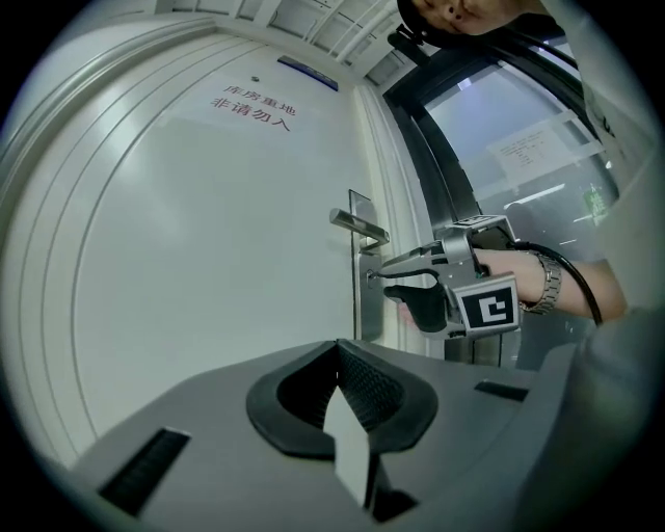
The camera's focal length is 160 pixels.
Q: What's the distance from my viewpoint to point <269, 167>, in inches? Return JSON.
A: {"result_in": 9.4}
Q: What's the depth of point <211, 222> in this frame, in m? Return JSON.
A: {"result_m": 0.174}
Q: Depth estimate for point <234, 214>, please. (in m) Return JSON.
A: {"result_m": 0.194}
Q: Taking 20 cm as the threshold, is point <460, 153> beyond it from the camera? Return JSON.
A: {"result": true}
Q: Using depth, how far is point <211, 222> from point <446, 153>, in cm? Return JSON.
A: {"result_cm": 96.2}
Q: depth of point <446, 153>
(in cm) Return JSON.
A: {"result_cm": 57.8}
